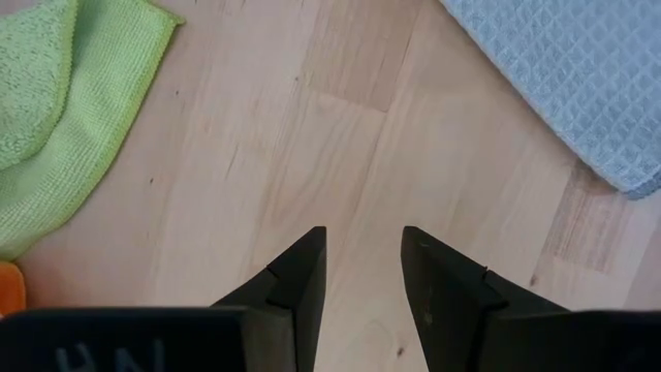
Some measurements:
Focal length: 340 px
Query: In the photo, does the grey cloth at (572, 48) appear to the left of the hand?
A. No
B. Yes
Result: A. No
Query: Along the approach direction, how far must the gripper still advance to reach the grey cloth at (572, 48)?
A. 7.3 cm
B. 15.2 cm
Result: A. 7.3 cm
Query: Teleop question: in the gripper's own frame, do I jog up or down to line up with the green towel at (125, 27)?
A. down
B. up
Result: B. up
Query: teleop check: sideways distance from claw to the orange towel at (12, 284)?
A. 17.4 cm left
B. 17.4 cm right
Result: A. 17.4 cm left
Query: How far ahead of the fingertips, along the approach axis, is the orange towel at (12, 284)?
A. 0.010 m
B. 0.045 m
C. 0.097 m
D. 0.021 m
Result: B. 0.045 m
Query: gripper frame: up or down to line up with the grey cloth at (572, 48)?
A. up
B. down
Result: A. up
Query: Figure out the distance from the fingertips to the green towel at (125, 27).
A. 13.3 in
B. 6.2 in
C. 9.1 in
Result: B. 6.2 in
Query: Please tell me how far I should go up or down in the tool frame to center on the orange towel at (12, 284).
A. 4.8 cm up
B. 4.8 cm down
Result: B. 4.8 cm down
